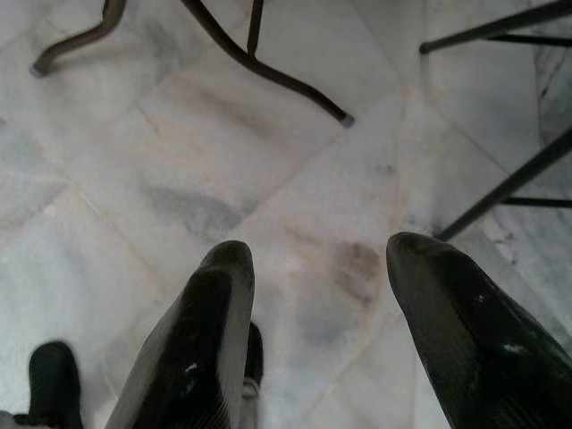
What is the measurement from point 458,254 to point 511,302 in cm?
1.5

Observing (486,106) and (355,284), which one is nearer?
(355,284)

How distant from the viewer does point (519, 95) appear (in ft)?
2.746

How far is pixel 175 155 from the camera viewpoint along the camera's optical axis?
27.70 inches

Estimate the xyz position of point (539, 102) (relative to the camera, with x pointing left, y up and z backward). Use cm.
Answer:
(-59.9, 25.7, -83.8)

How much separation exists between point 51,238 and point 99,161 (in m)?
0.167

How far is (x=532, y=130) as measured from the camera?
32.10 inches

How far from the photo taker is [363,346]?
650mm

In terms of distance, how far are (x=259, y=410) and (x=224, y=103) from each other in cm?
58.2

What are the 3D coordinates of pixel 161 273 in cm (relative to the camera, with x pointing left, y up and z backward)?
(22.6, -11.5, -65.7)

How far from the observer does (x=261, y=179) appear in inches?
27.62

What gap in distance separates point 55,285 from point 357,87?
0.702 m

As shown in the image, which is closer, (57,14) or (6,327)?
(6,327)

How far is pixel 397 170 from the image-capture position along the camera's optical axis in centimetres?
72.5

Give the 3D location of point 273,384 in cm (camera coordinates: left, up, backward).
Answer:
(2.1, -30.5, -62.9)

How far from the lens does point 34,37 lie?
750 mm

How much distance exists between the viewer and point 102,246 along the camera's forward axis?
66.2 cm

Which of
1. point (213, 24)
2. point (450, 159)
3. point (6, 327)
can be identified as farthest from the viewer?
point (450, 159)

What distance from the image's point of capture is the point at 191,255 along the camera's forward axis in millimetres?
667

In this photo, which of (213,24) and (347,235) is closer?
(213,24)

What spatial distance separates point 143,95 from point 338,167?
0.420 m

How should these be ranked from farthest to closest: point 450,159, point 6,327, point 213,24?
point 450,159 → point 6,327 → point 213,24

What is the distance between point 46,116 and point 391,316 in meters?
0.773
